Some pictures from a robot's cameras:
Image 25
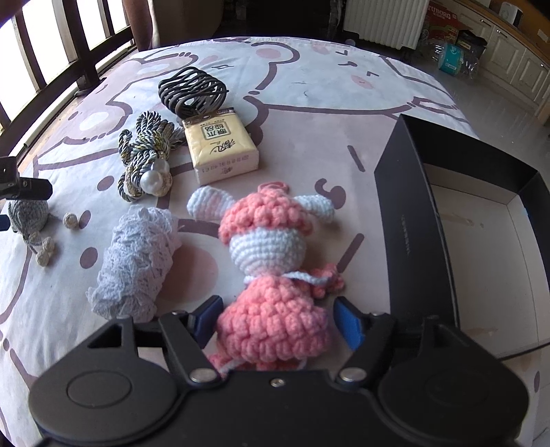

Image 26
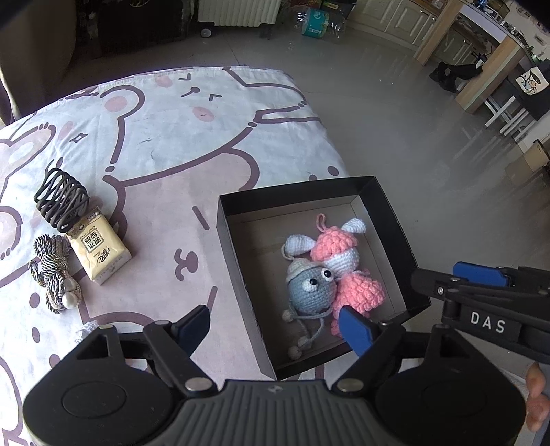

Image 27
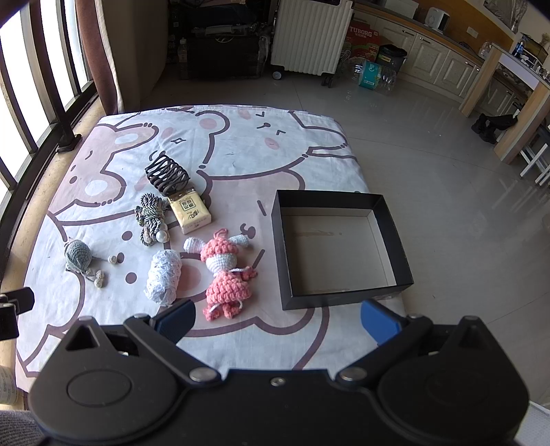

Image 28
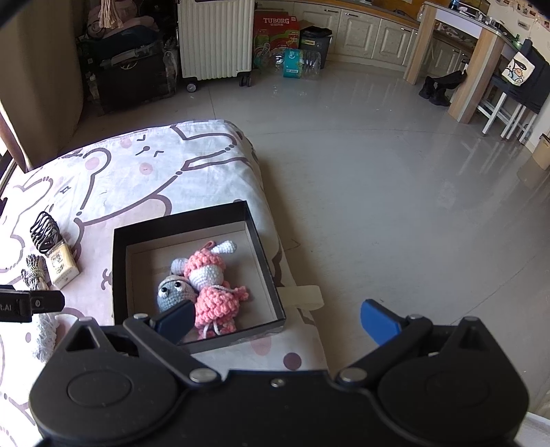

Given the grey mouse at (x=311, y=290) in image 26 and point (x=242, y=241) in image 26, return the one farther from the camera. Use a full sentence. Depth comparison of the grey mouse at (x=311, y=290) in image 26 and point (x=242, y=241) in image 26: the farther is point (x=242, y=241) in image 26.
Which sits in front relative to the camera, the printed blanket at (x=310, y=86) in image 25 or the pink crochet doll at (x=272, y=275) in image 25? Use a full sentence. Of the printed blanket at (x=310, y=86) in image 25 and the pink crochet doll at (x=272, y=275) in image 25, the one in front from the camera's view is the pink crochet doll.
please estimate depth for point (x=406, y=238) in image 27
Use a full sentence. Seen from the camera, point (x=406, y=238) in image 27 lies at a depth of 28.3 inches.
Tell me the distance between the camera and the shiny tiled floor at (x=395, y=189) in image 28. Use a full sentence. The camera depth at the shiny tiled floor at (x=395, y=189) in image 28 is 30.5 inches.
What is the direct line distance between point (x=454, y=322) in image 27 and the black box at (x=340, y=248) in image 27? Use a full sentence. Taking depth into account, point (x=454, y=322) in image 27 and the black box at (x=340, y=248) in image 27 are 18.9 inches apart.
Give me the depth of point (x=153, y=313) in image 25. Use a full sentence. The camera's distance to point (x=153, y=313) in image 25 comes out to 5.7 inches.
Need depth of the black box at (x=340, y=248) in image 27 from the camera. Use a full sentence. The black box at (x=340, y=248) in image 27 appears at a camera distance of 17.7 inches.
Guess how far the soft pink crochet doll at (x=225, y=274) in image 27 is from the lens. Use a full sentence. Along the camera's viewing axis, the soft pink crochet doll at (x=225, y=274) in image 27 is 13.9 inches out.
